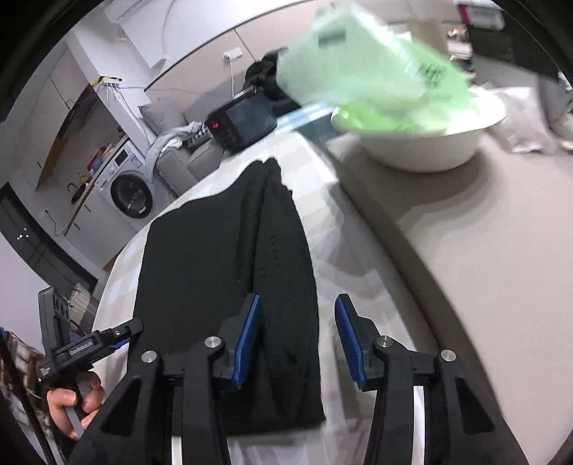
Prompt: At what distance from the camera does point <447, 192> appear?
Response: 120 mm

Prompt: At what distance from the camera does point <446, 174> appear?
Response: 128 mm

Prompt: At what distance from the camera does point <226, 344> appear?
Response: 76 mm

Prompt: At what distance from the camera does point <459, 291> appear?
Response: 85 mm

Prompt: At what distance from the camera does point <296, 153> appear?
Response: 400 mm

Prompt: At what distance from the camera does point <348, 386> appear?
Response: 125 mm

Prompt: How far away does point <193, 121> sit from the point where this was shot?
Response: 1998 mm

